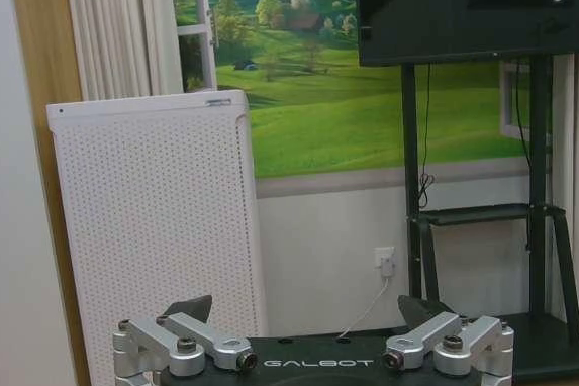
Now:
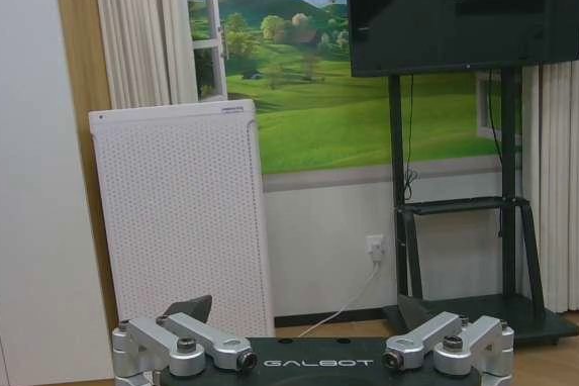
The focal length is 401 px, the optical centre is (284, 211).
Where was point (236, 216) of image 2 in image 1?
[223, 228]
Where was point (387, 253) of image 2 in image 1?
[398, 267]
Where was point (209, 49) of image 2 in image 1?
[196, 35]
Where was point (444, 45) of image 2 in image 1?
[467, 29]
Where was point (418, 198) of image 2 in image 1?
[435, 206]
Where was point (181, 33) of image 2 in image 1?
[163, 17]
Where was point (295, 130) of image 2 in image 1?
[294, 128]
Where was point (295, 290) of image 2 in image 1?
[294, 309]
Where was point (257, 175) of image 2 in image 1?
[247, 179]
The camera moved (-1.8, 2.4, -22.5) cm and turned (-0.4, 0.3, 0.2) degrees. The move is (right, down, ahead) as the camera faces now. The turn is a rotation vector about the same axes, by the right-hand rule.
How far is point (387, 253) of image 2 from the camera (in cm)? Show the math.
Same point in image 1: (398, 267)
Lens distortion: small
Without the rotation = (398, 267) rotated by (0.4, -0.3, -0.2) degrees = (396, 264)
Shift in y = 264 − 253 = 11 px
Pixels from centre = 264 − 211 = 53 px
Depth = (focal length × move down − pixels from centre × move ahead) / shift = (401 × 2.4 − 53 × (-22.5)) / 11 = (962.4 − (-1192.5)) / 11 = 2154.9 / 11 = 195.9 cm
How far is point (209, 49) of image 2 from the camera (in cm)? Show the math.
Same point in image 1: (196, 35)
Lens distortion: small
Without the rotation = (196, 35) rotated by (0.4, -0.3, -0.2) degrees = (193, 32)
Shift in y = 32 − 49 = -17 px
Pixels from centre = 32 − 211 = -179 px
Depth = (focal length × move down − pixels from centre × move ahead) / shift = (401 × 2.4 − (-179) × (-22.5)) / (-17) = (962.4 − 4027.5) / (-17) = -3065.1 / (-17) = 180.3 cm
